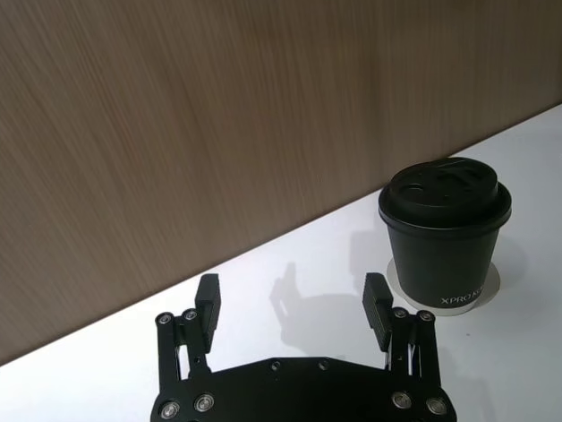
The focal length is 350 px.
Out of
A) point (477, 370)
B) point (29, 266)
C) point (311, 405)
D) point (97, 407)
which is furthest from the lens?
point (29, 266)

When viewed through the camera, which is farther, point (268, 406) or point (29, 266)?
point (29, 266)

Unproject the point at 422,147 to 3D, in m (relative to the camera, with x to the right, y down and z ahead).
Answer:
(0.201, -0.090, 0.500)

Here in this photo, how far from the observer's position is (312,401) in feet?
0.355

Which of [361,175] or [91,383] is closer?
[91,383]

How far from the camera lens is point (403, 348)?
141 millimetres

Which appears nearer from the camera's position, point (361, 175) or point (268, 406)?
point (268, 406)

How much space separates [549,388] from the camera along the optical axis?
0.222 m

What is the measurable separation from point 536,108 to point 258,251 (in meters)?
0.535

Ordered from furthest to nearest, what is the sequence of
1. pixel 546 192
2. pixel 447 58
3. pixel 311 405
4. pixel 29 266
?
pixel 447 58 > pixel 546 192 > pixel 29 266 > pixel 311 405

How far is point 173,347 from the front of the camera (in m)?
0.142

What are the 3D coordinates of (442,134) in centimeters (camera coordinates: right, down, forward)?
(23.4, -11.0, 50.9)

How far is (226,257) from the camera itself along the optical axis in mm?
416

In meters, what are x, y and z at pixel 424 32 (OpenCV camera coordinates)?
(0.175, -0.217, 0.427)

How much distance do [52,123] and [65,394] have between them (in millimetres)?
228

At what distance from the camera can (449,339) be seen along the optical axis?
0.266m

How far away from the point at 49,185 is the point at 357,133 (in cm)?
33.3

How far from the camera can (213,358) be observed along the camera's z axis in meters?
0.297

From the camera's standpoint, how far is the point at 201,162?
1.179 ft

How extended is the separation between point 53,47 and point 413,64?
38.5 cm

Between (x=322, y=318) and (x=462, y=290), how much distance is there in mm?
116

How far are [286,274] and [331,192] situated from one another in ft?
0.440

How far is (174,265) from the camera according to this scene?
388 millimetres
